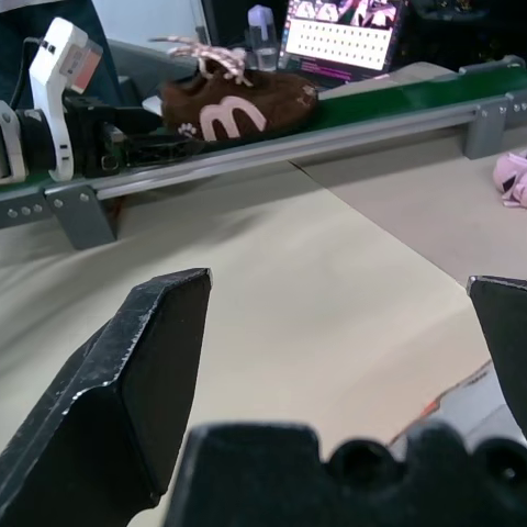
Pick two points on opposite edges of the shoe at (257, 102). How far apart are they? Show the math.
Real size ≈ 14.4 cm
Opposite edges: (167, 84), (313, 114)
Size in pixels = √((313 − 167)² + (114 − 84)²) = 149 px
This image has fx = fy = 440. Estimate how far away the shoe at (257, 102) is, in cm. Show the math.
Depth = focal length × real size ÷ size in pixels = 440 × 14.4 ÷ 149 = 42.5 cm
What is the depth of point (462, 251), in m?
0.40
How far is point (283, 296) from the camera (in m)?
0.37
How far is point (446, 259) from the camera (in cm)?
39.2
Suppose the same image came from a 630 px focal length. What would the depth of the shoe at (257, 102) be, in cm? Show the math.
Depth = focal length × real size ÷ size in pixels = 630 × 14.4 ÷ 149 = 60.9 cm
